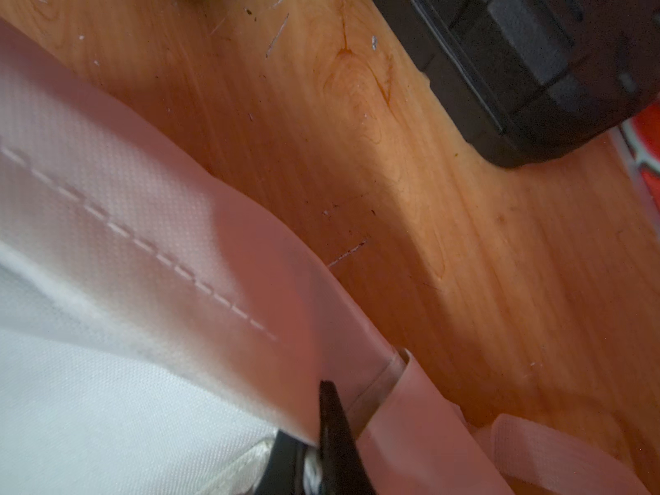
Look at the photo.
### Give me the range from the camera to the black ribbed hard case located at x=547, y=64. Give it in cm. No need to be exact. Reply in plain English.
The depth of the black ribbed hard case located at x=547, y=64 is 12cm.

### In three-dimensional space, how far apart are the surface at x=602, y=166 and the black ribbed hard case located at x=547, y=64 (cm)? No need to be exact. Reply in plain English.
From the surface at x=602, y=166 to the black ribbed hard case located at x=547, y=64 it is 12cm.

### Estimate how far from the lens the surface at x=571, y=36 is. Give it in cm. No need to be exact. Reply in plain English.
The distance between the lens and the surface at x=571, y=36 is 12cm.

